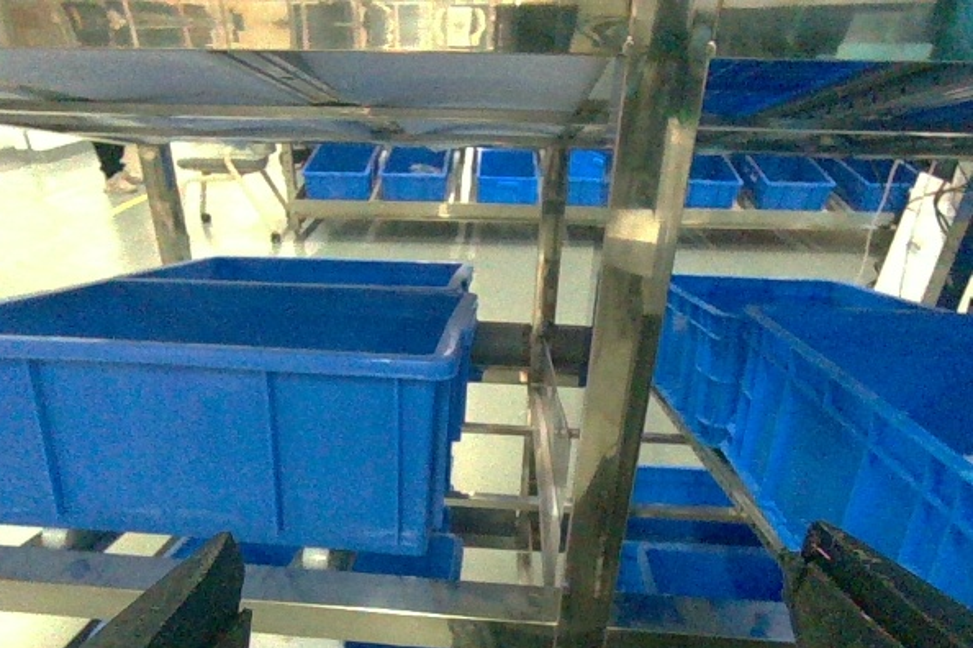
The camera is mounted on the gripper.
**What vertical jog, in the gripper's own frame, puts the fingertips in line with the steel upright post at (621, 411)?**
13.4 cm down

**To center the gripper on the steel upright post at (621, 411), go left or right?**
Right

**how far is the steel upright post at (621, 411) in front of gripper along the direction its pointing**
26.7 cm

